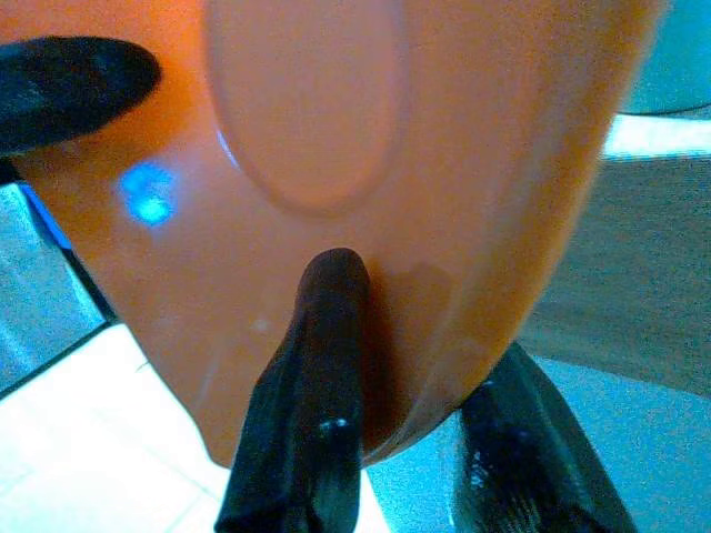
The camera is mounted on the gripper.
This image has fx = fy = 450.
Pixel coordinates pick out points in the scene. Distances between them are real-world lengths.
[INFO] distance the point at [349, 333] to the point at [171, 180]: 13 centimeters
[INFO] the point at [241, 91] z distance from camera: 15 centimeters
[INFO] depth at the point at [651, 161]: 26 centimeters
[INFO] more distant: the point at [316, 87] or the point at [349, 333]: the point at [316, 87]
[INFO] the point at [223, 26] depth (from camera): 15 centimeters
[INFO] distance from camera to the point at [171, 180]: 17 centimeters
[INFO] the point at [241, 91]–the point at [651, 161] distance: 24 centimeters
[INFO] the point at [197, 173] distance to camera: 17 centimeters
